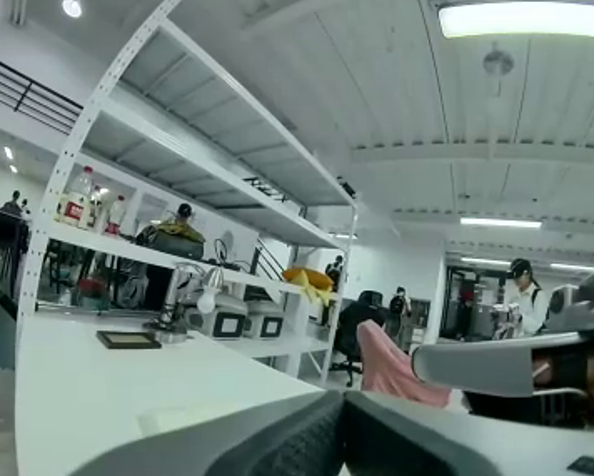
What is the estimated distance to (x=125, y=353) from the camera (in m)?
0.521

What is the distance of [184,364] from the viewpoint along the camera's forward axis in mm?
554

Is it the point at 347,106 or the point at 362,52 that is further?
the point at 347,106

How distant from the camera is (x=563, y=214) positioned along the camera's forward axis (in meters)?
2.583

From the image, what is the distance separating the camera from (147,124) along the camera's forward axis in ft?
2.603

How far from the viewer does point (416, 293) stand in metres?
4.253

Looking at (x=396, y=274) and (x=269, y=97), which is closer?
(x=269, y=97)

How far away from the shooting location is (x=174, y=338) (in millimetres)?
713

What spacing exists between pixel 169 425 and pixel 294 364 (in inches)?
83.91

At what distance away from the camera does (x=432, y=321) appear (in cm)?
393.3

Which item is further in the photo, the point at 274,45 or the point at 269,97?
the point at 269,97

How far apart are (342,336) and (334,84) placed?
2.607 meters

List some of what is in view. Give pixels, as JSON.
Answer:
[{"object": "table", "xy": [95, 373]}]

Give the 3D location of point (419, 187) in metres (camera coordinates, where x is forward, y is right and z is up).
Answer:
(3.406, 1.780, 0.773)

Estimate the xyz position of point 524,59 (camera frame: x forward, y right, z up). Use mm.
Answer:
(1146, 1521, 1336)

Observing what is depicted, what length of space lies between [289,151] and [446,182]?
256.8 centimetres

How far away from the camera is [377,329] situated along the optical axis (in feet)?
5.609

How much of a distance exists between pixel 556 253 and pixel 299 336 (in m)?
5.456
